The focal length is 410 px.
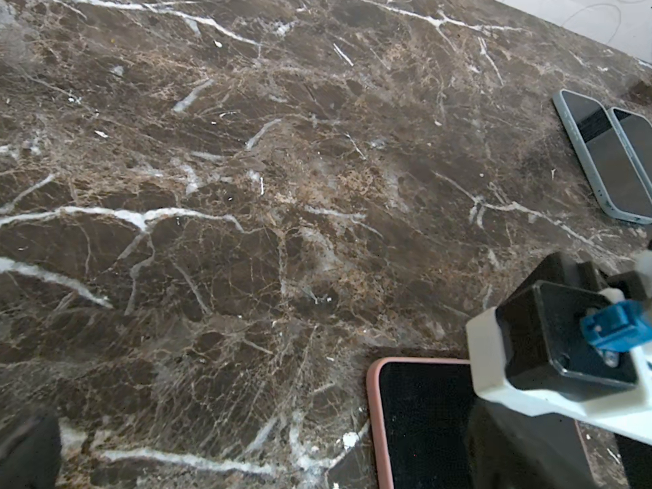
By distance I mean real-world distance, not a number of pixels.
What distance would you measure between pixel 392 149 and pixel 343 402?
18.9cm

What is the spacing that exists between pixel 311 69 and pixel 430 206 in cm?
14.1

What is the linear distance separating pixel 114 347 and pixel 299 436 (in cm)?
10.1

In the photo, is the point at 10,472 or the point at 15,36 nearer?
the point at 10,472

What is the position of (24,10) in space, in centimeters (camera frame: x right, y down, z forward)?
(-19.5, -14.1, 22.8)

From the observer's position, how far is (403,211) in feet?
1.05

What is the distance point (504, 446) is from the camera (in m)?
0.09

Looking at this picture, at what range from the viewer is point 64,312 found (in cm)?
18.6

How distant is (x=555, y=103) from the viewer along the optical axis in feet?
1.64

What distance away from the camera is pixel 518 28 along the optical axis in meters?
0.55

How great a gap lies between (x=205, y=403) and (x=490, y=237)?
0.832ft

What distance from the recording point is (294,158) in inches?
11.42

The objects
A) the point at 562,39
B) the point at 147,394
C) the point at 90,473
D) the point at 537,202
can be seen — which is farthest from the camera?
the point at 562,39

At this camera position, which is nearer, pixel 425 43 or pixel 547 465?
pixel 547 465

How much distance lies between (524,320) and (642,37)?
0.78 meters

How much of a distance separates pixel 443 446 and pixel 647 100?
0.61 m

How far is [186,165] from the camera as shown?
24.5 cm

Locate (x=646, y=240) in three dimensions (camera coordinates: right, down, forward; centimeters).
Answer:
(31.4, -0.8, 46.9)

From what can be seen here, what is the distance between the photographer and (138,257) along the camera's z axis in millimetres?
212

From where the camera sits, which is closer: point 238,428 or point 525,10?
point 238,428

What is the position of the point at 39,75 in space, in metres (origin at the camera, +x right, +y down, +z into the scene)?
(-0.174, -0.095, 0.219)

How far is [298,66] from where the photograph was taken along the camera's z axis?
0.33m

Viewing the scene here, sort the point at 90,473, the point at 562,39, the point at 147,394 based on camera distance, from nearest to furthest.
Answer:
the point at 90,473, the point at 147,394, the point at 562,39
